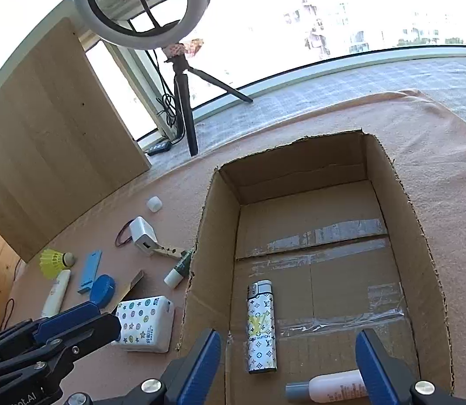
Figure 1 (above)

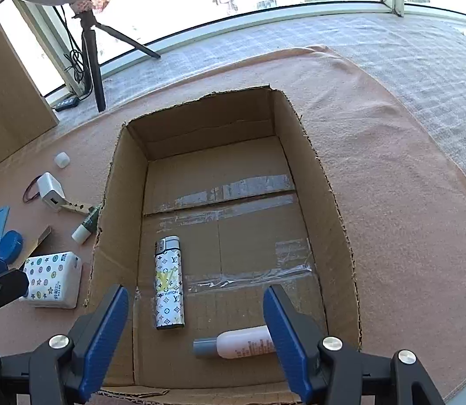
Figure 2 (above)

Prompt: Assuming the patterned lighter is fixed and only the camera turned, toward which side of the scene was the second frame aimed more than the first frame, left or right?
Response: right

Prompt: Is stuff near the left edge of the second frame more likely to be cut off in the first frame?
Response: no

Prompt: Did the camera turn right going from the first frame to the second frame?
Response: yes

